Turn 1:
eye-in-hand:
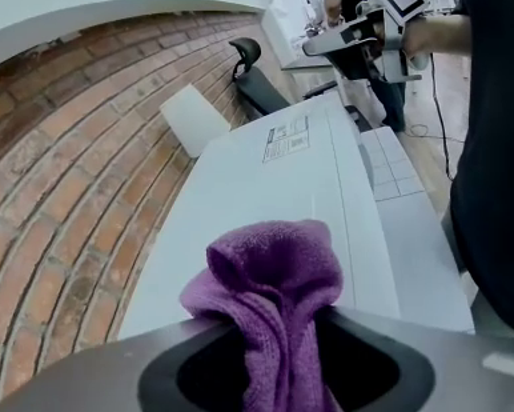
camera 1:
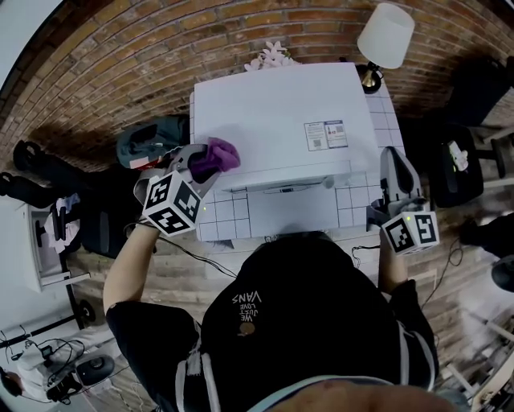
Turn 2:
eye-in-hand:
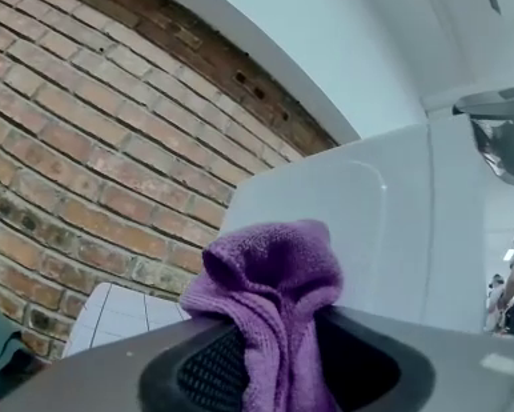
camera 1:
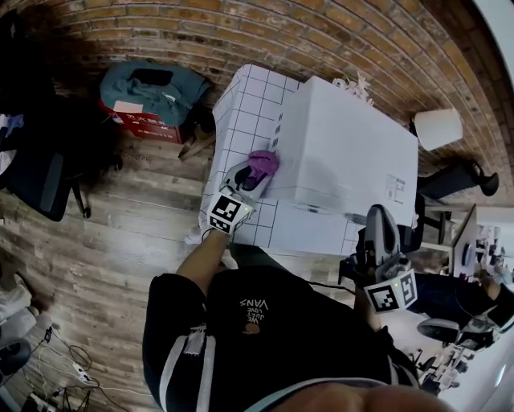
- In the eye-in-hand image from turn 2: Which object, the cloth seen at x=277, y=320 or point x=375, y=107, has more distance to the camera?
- point x=375, y=107
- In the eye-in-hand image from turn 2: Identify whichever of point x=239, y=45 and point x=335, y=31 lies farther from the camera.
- point x=335, y=31
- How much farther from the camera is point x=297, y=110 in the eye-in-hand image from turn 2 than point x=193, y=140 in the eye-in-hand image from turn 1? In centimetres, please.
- 14.3 cm
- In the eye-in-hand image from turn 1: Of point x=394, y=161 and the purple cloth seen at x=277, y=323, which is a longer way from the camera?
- point x=394, y=161
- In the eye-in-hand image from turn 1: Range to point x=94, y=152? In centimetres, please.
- 39.0 cm
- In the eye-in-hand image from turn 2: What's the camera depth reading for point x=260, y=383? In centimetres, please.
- 8.2 cm
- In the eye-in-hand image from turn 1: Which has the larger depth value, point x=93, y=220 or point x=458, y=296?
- point x=93, y=220
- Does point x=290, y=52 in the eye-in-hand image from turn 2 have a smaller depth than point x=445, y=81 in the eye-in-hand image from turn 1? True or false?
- true
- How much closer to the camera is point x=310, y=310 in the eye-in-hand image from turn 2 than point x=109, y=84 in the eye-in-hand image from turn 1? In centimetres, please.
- 33.8 cm
